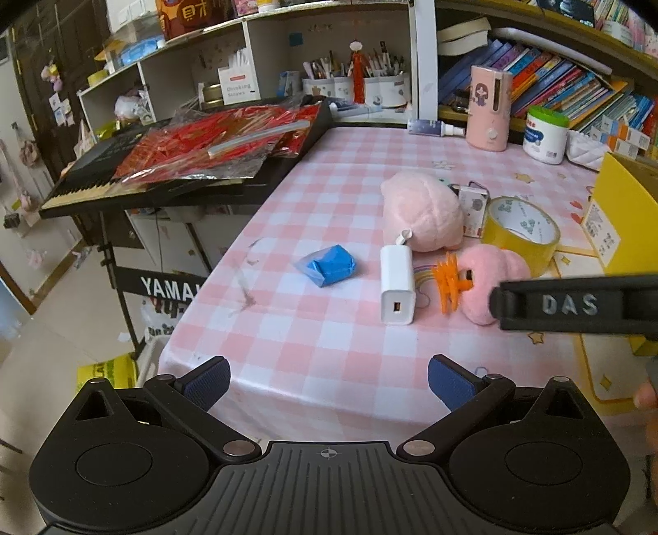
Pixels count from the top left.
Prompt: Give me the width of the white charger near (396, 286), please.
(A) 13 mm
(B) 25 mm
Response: B

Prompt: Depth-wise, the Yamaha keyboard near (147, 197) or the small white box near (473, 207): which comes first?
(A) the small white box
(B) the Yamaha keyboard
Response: A

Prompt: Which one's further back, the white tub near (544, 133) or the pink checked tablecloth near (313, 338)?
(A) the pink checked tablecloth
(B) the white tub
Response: B

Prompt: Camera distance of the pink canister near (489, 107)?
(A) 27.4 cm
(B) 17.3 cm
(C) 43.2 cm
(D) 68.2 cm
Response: C

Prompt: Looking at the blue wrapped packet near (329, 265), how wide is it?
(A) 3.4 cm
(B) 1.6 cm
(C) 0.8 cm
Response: A

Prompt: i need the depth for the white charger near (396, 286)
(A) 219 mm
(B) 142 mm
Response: A

